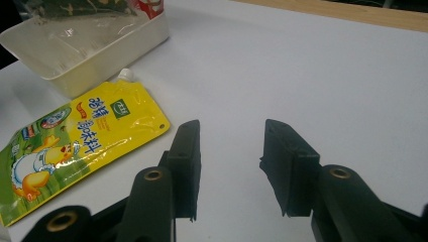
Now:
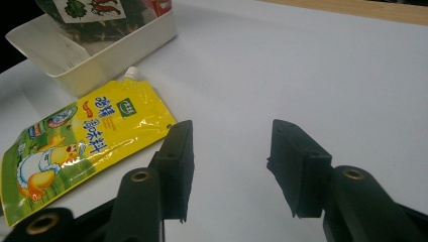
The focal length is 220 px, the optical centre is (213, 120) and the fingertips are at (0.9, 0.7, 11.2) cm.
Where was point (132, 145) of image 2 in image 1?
[126, 145]
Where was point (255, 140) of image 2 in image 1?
[248, 140]
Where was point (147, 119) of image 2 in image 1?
[141, 119]
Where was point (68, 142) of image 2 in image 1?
[62, 143]
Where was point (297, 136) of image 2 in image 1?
[287, 136]
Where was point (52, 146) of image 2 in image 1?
[47, 147]
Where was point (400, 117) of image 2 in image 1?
[385, 117]
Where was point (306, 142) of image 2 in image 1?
[295, 142]
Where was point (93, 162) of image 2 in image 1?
[87, 162]
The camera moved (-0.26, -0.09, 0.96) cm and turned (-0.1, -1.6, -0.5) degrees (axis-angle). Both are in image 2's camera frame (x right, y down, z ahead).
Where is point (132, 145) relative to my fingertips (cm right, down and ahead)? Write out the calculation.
In image 1: (126, 145)
Lens distortion: small
With the camera's turn undone = (126, 145) rotated by (0.1, 1.6, 0.5) degrees = (133, 144)
Shift in x = 133 - 132 = 1 px, too small to triangulate
Estimated depth ≈ 25.1 cm
Right of the camera = (x - centre x) * depth / focal length = (132 - 213) * 25.1 / 220 = -9.2 cm
Down from the camera = (y - centre y) * depth / focal length = (145 - 120) * 25.1 / 220 = 2.9 cm
Offset = (right, down, depth) - fingertips = (-9.2, 2.9, 25.1) - (0.9, 0.7, 11.2) = (-10.1, 2.2, 13.9) cm
Would closing now pinch that exact spot? no
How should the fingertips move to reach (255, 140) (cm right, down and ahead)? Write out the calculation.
In image 1: (248, 140)
Lens distortion: small
With the camera's turn undone = (248, 140) rotated by (0.1, 1.6, 0.5) degrees = (254, 140)
Shift in x = 254 - 255 = -1 px, too small to triangulate
Estimated depth ≈ 23.3 cm
Right of the camera = (x - centre x) * depth / focal length = (255 - 213) * 23.3 / 220 = 4.4 cm
Down from the camera = (y - centre y) * depth / focal length = (140 - 120) * 23.3 / 220 = 2.1 cm
Offset = (right, down, depth) - fingertips = (4.4, 2.1, 23.3) - (0.9, 0.7, 11.2) = (3.5, 1.4, 12.1) cm
Would closing now pinch that exact spot? no
